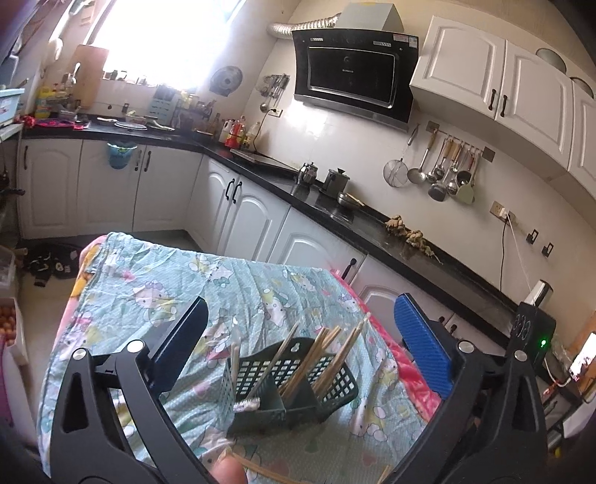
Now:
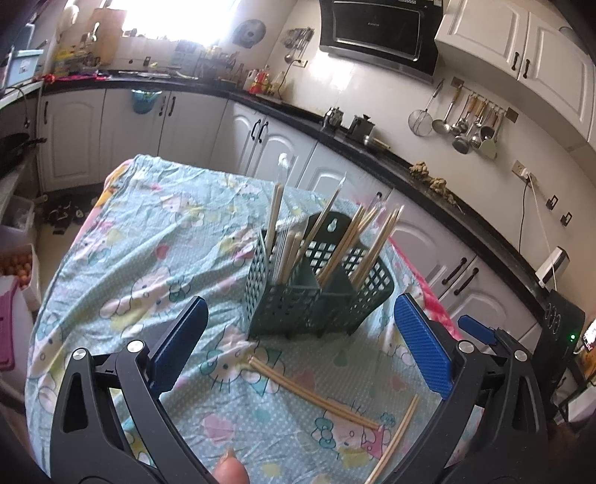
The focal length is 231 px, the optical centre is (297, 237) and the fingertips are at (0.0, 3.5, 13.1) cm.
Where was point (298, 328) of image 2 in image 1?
[271, 425]
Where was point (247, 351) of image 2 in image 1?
[226, 448]
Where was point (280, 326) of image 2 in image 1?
[254, 426]
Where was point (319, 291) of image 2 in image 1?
[284, 411]
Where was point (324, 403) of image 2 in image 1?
out of view
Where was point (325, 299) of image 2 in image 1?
[291, 412]
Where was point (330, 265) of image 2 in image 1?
[295, 378]
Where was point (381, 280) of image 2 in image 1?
[347, 384]
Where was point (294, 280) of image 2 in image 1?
[261, 401]
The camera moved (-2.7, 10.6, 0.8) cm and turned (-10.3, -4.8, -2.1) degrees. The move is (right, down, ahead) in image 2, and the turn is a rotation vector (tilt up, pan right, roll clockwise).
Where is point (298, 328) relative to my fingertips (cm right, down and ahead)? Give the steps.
In image 1: (271, 425)
Lens distortion: too large to triangulate
Depth by eye ≈ 29.0 cm
Right of the camera ≈ 0.1 cm
Down from the camera ≈ 12.2 cm
Offset = (right, down, depth) − fingertips = (0.1, 12.2, 29.0) − (0.0, 3.5, 13.1) = (0.1, 8.7, 15.9) cm
Between the fingers? no
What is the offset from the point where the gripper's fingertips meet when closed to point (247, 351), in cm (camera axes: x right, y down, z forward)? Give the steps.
In image 1: (226, 448)
Lens distortion: too large to triangulate
Depth by eye ≈ 25.0 cm
Right of the camera ≈ -6.1 cm
Down from the camera ≈ 13.8 cm
Offset = (right, down, depth) − fingertips = (-6.1, 13.8, 25.0) − (0.0, 3.5, 13.1) = (-6.1, 10.3, 11.9) cm
Between the fingers? no
